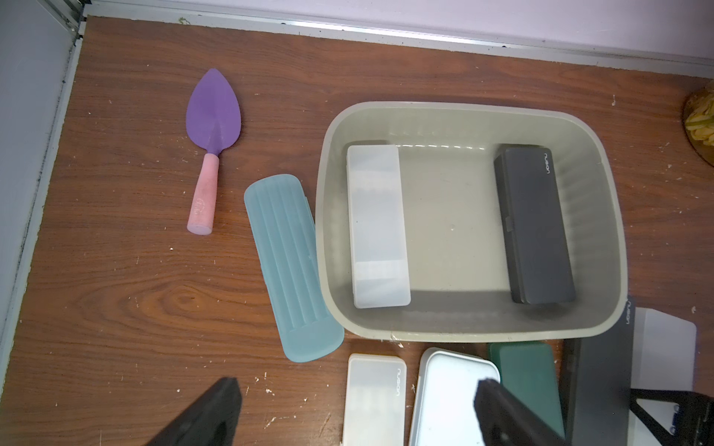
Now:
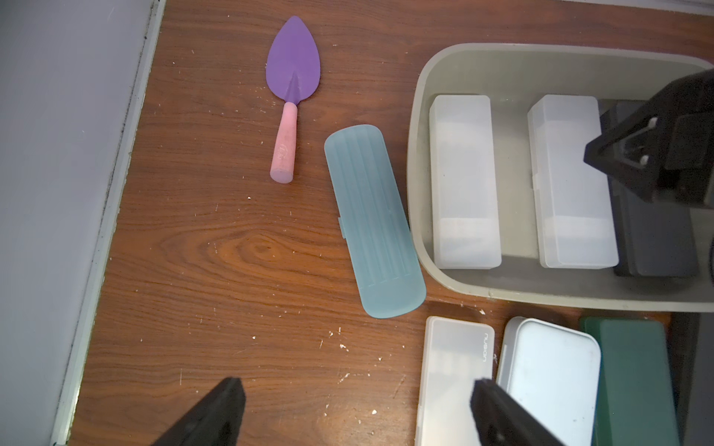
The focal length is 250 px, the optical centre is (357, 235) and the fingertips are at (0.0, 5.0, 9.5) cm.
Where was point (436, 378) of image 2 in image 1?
[357, 415]
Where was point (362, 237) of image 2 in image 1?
[282, 283]
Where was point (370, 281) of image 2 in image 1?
[291, 326]
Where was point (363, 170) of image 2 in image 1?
[283, 217]
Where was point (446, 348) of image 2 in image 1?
[365, 384]
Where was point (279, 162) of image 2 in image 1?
[196, 217]
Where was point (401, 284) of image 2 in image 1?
[321, 327]
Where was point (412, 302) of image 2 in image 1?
[332, 343]
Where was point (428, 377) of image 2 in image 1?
[349, 414]
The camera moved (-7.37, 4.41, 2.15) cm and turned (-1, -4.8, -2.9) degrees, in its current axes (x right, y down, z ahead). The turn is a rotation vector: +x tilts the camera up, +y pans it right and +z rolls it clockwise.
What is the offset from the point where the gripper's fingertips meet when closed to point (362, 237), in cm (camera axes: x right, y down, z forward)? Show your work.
In image 1: (282, 283)
Lens distortion: small
With the camera's turn undone = (282, 283) rotated by (1, 4.8, 2.9) degrees = (302, 274)
Shift in x = 302 − 362 = -60 px
Pixels from centre = 302 − 357 = -55 px
Depth = (focal length × move right − pixels from centre × move ahead) ÷ shift = (250 × (-7.37) − (-55) × 2.15) ÷ (-60) = (-1842.5 − (-118.25)) ÷ (-60) = -1724.25 ÷ (-60) = 28.7 cm
Right of the camera = (x − centre x) × depth ÷ focal length = (362 − 357) × 28.7 ÷ 250 = 0.6 cm
Down from the camera = (y − centre y) × depth ÷ focal length = (237 − 235) × 28.7 ÷ 250 = 0.2 cm
Offset = (right, down, depth) − fingertips = (0.6, 0.2, 28.7) − (0.0, 5.0, 9.5) = (0.6, -4.8, 19.2) cm
If I closed now, would that point be between the fingertips? no
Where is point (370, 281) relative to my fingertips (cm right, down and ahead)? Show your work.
In image 1: (291, 326)
Lens distortion: small
With the camera's turn undone = (291, 326) rotated by (1, 4.8, 2.9) degrees = (309, 317)
Shift in x = 309 − 370 = -61 px
Pixels from centre = 309 − 357 = -48 px
Depth = (focal length × move right − pixels from centre × move ahead) ÷ shift = (250 × (-7.37) − (-48) × 2.15) ÷ (-61) = (-1842.5 − (-103.2)) ÷ (-61) = -1739.3 ÷ (-61) = 28.5 cm
Right of the camera ≈ 1.6 cm
Down from the camera ≈ 4.8 cm
Offset = (right, down, depth) − fingertips = (1.6, 4.8, 28.5) − (0.0, 5.0, 9.5) = (1.6, -0.2, 19.0) cm
If I closed now, would that point be between the fingertips? no
